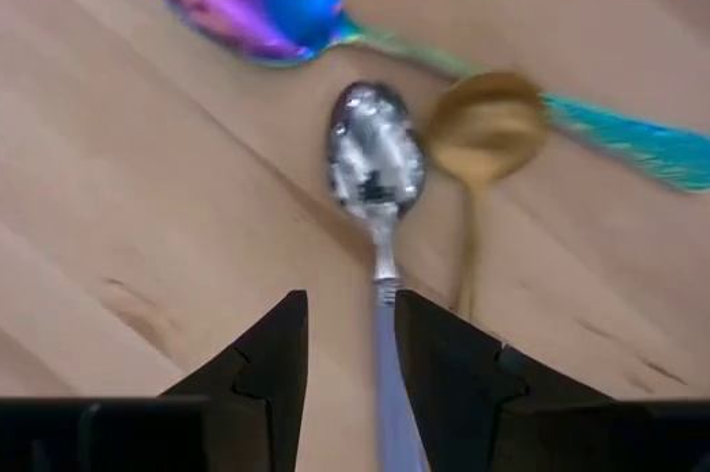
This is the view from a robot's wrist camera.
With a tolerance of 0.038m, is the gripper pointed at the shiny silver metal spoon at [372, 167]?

yes

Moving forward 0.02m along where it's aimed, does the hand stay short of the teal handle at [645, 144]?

yes

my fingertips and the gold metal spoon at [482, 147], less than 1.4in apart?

no

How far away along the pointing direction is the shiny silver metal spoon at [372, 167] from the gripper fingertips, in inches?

roughly 2.3in

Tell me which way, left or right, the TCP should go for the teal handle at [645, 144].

right

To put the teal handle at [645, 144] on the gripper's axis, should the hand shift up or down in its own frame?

up

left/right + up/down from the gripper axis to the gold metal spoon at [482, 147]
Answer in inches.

1.8in right, 1.2in up

